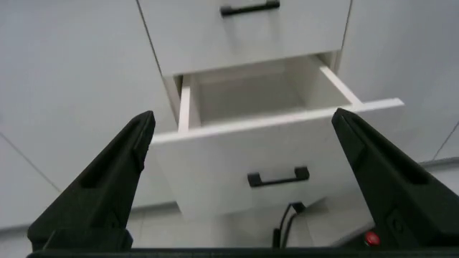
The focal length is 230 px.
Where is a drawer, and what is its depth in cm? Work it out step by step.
Position in the image: (203, 41)
Edge pixels: (150, 37), (343, 37)
Span in the image = 343 − 150 = 193 px
Actual span ≈ 37.4 cm
Distance from the camera = focal length × actual span ÷ span in the image = 230 × 37.4 ÷ 193 = 44.6 cm
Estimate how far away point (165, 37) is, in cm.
42.5
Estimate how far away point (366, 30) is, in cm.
46.4
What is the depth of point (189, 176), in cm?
38.5
